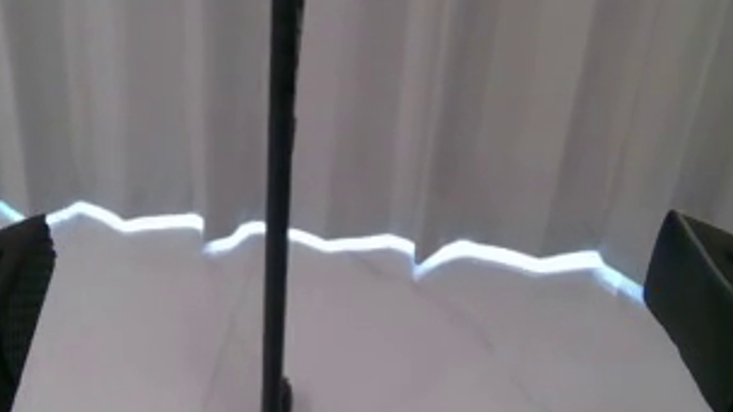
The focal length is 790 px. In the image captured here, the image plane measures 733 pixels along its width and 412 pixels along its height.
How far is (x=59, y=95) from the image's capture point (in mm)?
1486

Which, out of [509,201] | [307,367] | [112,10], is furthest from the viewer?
[509,201]

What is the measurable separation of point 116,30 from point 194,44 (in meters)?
0.145

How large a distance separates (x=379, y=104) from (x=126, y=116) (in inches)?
18.91

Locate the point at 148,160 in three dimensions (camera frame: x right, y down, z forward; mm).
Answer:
(-430, -90, 1524)

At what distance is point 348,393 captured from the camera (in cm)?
118.4

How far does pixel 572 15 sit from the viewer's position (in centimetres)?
138.3

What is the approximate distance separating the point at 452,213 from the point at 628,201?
0.326 metres

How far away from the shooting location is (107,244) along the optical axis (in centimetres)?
146.5

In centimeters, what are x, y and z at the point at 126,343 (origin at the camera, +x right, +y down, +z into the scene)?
(-38.5, 22.1, 122.0)

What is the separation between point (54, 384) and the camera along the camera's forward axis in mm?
1120

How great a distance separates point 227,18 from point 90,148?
15.77 inches

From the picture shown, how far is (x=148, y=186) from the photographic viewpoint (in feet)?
5.078

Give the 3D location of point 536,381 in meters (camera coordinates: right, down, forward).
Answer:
(0.268, 0.282, 1.264)

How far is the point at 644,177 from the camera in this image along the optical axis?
1502mm

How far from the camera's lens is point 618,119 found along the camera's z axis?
147.8 cm

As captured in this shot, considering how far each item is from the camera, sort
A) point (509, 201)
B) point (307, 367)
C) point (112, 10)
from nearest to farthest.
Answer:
point (307, 367)
point (112, 10)
point (509, 201)

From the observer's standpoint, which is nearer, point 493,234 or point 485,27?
point 485,27

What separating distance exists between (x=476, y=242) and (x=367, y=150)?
0.957 ft

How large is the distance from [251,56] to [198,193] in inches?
11.51

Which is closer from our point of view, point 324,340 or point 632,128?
point 324,340

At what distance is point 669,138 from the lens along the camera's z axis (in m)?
1.461
